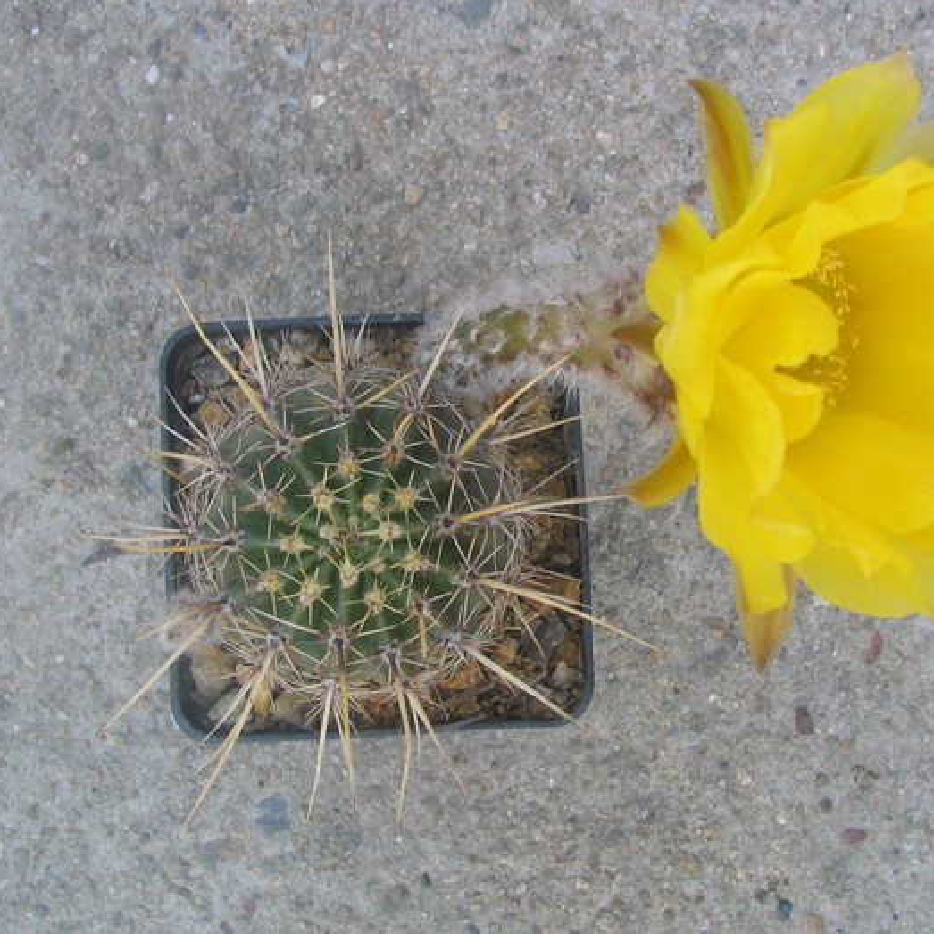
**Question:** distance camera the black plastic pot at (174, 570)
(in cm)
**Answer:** Roughly 29.3 cm

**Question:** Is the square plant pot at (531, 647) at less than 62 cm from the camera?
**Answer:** Yep

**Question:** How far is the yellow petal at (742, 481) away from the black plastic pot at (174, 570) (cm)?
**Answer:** Roughly 12.6 cm

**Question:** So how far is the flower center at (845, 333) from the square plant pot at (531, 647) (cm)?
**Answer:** Roughly 10.5 cm

